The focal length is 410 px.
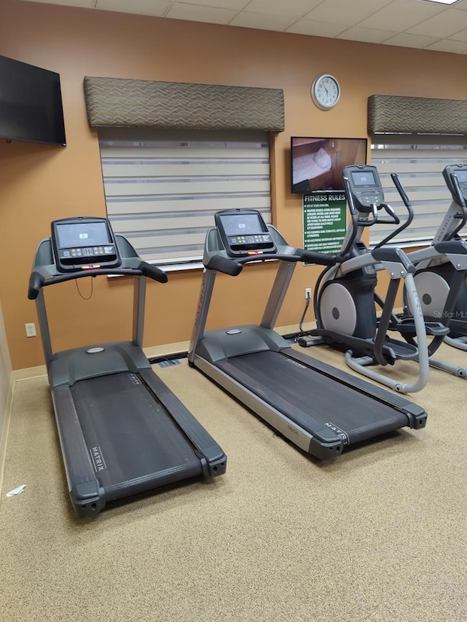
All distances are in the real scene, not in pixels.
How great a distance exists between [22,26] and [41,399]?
311cm

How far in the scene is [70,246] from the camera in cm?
307

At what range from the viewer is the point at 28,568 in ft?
5.78

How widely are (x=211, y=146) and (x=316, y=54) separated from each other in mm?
1577

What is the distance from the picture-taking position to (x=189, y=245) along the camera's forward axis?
4.43 m

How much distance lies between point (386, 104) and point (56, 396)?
15.4 feet

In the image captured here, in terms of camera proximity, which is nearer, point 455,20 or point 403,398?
point 403,398

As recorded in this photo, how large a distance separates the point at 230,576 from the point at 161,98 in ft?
12.5

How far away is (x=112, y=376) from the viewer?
3.32 metres

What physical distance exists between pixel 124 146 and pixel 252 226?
153 cm

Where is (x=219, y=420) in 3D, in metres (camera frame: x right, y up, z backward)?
(-0.10, -0.79, -2.99)

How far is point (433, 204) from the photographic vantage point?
576 cm

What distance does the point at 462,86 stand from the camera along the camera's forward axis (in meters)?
5.52

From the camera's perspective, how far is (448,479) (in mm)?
2226

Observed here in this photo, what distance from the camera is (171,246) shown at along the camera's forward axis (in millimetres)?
4360

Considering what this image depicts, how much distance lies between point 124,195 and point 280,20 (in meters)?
2.32

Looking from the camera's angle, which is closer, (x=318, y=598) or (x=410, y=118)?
(x=318, y=598)

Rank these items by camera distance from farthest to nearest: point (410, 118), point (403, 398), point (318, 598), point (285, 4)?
1. point (410, 118)
2. point (285, 4)
3. point (403, 398)
4. point (318, 598)

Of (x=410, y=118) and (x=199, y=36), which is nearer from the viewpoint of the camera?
(x=199, y=36)

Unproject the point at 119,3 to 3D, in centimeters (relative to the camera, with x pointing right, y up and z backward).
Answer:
(-98, 264, -355)

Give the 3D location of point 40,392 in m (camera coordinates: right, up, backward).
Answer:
(-1.68, -0.71, -3.58)

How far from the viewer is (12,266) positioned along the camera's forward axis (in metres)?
3.68

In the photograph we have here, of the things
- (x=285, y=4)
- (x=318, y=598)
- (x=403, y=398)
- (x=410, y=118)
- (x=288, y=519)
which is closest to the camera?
(x=318, y=598)
